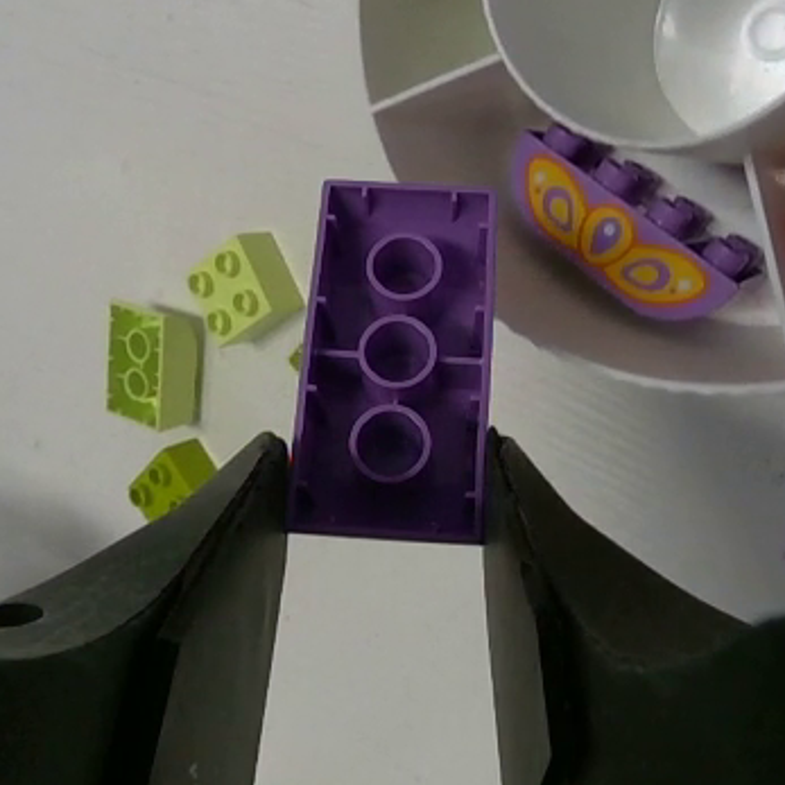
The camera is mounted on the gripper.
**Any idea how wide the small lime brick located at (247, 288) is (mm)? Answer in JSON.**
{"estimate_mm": 35}

